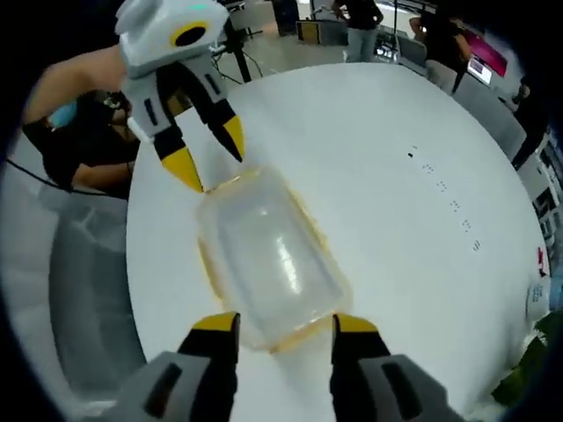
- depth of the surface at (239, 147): 17.3 centimeters
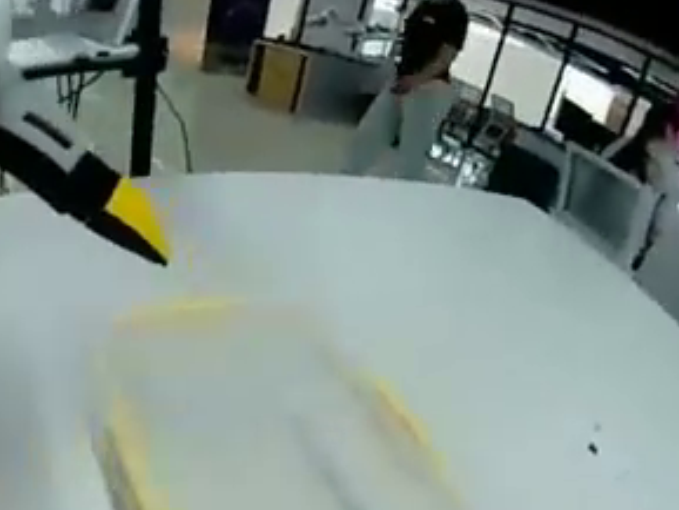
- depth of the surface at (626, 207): 146.5 centimeters
